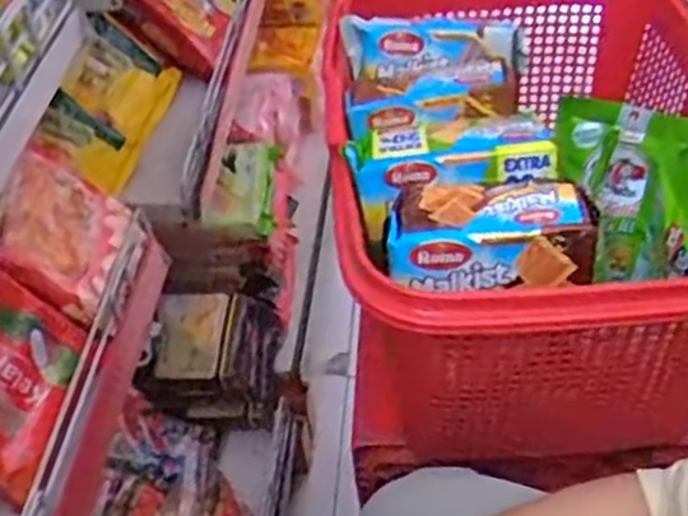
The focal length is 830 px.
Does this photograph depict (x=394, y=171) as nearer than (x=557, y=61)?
Yes

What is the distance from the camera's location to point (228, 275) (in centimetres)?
104.0

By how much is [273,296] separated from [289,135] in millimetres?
310

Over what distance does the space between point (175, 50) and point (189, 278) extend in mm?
275

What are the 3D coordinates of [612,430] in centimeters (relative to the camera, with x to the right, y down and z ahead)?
(20.3, 13.0, 61.4)

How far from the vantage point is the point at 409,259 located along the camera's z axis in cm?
47.3

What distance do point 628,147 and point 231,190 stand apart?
1.766 feet

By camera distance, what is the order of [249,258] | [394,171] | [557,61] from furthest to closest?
[249,258], [557,61], [394,171]

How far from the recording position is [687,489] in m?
0.40

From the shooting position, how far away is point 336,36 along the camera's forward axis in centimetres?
63.7

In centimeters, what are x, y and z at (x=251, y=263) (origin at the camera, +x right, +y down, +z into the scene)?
(-11.2, 0.7, 102.3)

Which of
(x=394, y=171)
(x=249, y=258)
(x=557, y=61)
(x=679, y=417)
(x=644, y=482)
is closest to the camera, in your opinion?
(x=644, y=482)

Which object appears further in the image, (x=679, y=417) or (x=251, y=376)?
(x=251, y=376)

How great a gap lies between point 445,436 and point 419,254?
21.7 centimetres

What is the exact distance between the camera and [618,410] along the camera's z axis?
60.2cm

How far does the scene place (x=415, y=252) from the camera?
18.50 inches

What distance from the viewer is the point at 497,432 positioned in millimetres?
624

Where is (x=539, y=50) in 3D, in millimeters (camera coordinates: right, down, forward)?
(185, -196, 789)

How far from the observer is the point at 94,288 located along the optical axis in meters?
0.73

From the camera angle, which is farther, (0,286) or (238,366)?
(238,366)

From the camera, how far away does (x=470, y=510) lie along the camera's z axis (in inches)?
21.33

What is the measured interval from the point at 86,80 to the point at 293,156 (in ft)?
1.42

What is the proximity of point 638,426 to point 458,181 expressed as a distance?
0.817 ft
